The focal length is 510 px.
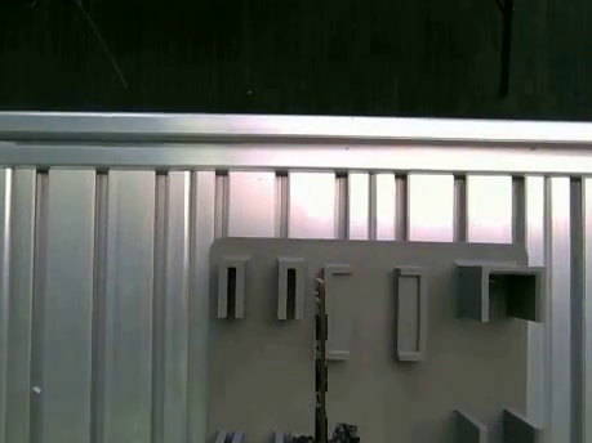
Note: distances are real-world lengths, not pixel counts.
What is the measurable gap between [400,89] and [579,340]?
920mm

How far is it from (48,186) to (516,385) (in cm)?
33.4

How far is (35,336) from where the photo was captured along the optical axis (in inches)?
12.83

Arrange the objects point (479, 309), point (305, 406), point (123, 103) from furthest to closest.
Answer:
point (123, 103) → point (305, 406) → point (479, 309)

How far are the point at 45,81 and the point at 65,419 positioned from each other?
1.034m

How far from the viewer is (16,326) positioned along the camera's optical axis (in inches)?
12.76

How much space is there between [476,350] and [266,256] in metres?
0.149

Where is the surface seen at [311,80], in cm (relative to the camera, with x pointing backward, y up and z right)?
(-117.1, 31.8, 3.4)

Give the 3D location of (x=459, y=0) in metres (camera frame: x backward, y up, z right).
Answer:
(-1.202, 0.510, 0.377)

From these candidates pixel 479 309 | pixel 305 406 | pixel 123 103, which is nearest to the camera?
pixel 479 309

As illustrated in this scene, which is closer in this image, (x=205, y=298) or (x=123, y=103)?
(x=205, y=298)

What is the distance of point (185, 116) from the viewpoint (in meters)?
0.341

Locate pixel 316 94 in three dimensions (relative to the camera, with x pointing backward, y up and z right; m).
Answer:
(-1.169, 0.286, 0.046)

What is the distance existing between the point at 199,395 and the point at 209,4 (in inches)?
41.59

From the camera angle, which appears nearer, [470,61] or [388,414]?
[388,414]

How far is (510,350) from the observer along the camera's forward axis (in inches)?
13.01

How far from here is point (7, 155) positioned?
1.092 feet

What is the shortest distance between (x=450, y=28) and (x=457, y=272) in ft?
3.334

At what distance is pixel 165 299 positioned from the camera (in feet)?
1.083

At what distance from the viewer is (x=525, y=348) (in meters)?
0.332

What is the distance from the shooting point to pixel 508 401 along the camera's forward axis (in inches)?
12.87

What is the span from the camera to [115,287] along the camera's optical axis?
329mm
